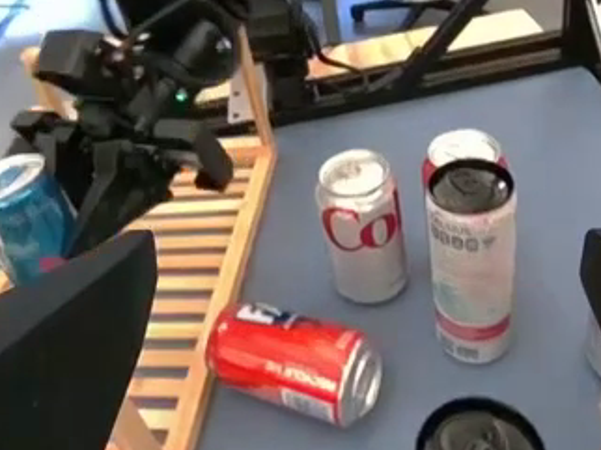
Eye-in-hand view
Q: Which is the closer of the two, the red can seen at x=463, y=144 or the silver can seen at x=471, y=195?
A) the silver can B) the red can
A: A
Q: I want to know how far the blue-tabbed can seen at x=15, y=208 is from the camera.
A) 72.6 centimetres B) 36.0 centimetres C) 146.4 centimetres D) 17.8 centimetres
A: B
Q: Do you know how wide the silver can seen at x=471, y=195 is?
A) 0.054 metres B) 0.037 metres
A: A
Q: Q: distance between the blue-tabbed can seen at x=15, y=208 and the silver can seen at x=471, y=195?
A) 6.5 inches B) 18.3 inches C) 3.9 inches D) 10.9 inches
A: D
